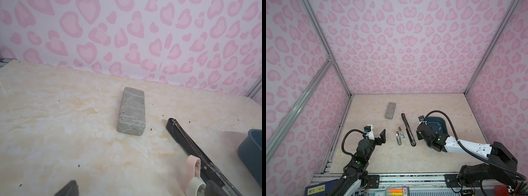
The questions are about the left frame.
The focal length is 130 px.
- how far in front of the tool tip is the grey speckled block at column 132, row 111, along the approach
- roughly 24.2 cm
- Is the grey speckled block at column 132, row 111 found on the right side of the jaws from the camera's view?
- nope
